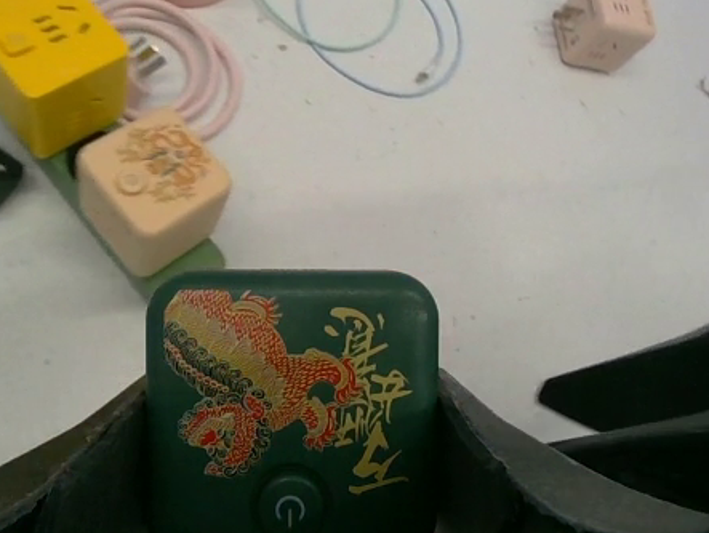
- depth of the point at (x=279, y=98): 440 millimetres
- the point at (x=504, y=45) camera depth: 542 millimetres
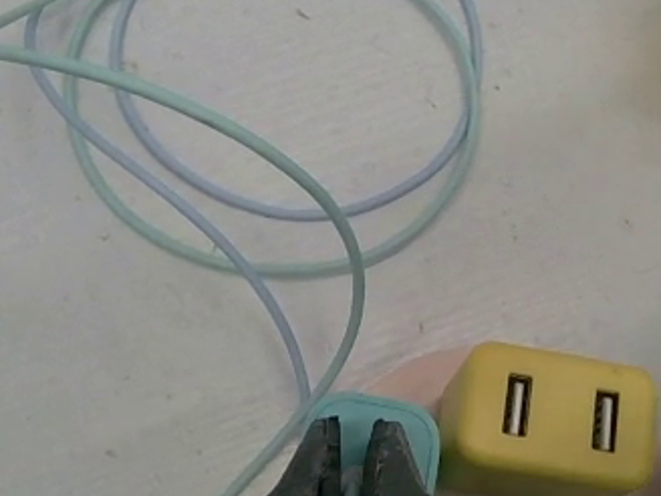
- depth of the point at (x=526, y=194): 254 millimetres
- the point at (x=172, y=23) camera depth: 269 millimetres
